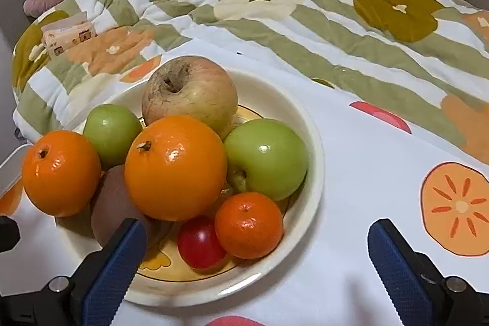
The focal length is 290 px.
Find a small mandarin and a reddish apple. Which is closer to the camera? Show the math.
Small mandarin: pixel (249, 225), depth: about 14.3 cm
Reddish apple: pixel (189, 97), depth: about 18.3 cm
Compare the depths: 14.3 < 18.3
Answer: small mandarin
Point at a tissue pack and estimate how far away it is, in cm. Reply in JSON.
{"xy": [68, 37], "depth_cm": 64.6}
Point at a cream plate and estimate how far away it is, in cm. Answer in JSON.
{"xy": [313, 179], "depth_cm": 17.3}
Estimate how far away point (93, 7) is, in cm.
73.6
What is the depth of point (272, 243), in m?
0.146
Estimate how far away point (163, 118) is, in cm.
15.7
